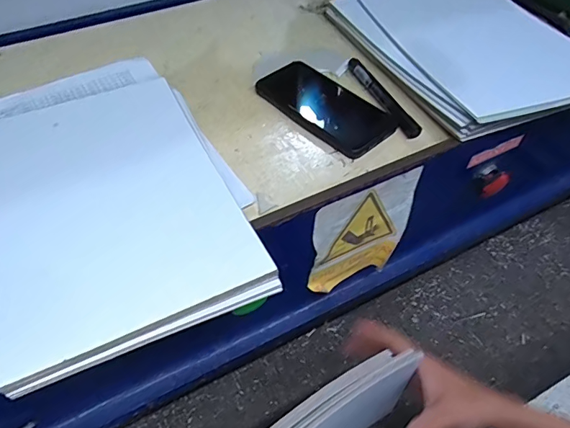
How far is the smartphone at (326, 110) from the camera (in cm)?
50.7
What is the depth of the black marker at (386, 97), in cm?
50.8
